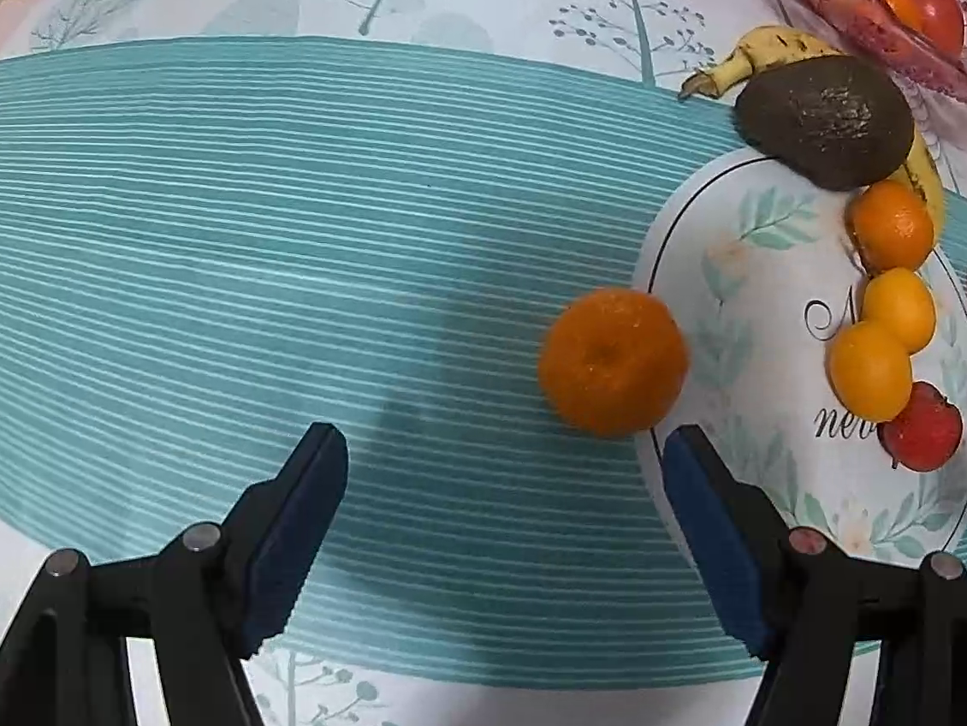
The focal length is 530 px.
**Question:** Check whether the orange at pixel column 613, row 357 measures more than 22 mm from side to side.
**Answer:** Yes

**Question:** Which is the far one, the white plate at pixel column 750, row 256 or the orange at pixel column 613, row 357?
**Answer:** white plate

